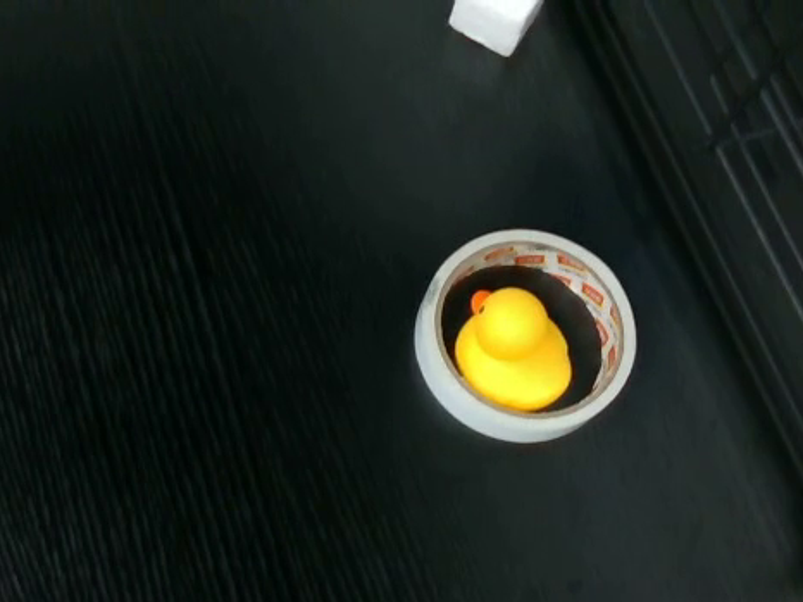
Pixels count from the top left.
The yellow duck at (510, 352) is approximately 5.1 cm in width.
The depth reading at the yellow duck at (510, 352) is 43.6 cm.
